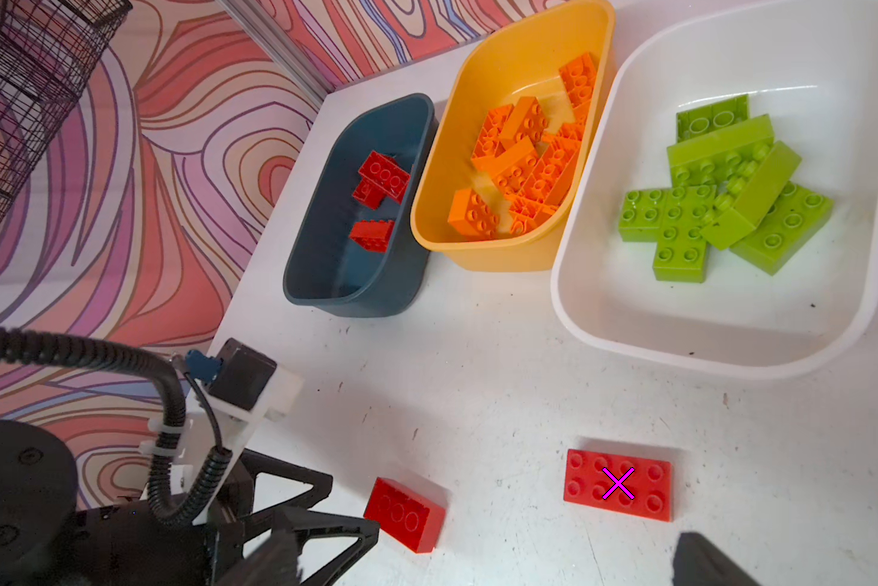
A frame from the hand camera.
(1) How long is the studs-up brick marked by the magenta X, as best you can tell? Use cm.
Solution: Looks like 6.4 cm.
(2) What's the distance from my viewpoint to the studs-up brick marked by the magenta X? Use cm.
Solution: It's about 25.1 cm away.
